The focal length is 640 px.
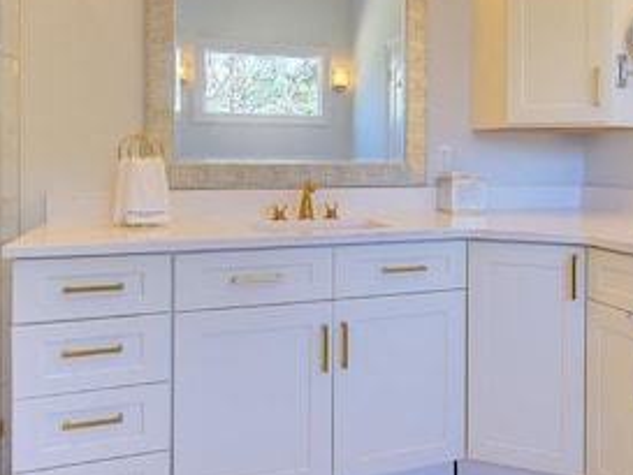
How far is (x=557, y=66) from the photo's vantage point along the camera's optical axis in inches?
86.3

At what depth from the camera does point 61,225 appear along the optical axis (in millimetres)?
2251

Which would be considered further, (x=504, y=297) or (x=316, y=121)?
(x=316, y=121)

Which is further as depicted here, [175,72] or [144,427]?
[175,72]

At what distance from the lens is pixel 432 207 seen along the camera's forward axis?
8.42ft

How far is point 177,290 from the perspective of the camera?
1904mm

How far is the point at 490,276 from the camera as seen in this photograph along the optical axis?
6.70 feet

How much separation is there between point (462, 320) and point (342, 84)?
1.00 metres

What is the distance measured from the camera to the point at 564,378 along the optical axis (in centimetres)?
194

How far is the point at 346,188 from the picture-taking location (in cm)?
249

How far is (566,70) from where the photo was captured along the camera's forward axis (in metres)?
2.18

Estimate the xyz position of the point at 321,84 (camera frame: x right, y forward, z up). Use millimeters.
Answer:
(32, 2411, 587)

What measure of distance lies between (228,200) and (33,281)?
2.46 ft

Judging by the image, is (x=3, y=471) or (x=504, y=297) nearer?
(x=504, y=297)

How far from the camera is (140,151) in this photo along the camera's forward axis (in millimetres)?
2343

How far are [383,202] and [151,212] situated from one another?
854 millimetres

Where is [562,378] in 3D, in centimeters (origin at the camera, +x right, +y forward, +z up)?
(78, 195, -44)

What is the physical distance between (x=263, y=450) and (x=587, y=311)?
1.05 metres

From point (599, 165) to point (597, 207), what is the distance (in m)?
0.19

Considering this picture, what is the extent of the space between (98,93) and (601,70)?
176 centimetres

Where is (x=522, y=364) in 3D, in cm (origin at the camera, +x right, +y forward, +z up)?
(68, 202, -41)
